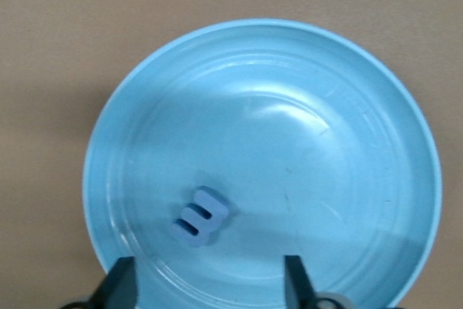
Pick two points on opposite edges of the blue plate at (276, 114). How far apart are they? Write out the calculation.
True span ≈ 19.4 cm
Edges: (95, 249), (422, 116)
Span in the image = sqrt((422 - 95)^2 + (249 - 116)^2) = 353 px
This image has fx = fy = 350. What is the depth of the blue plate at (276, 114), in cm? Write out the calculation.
Depth = focal length * true span / span in the image = 350 * 19.4 / 353 = 19.2 cm
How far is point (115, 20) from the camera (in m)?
0.203
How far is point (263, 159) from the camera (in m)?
0.206
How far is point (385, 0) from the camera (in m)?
0.190
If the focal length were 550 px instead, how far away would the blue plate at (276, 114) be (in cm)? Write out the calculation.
Depth = focal length * true span / span in the image = 550 * 19.4 / 353 = 30.2 cm
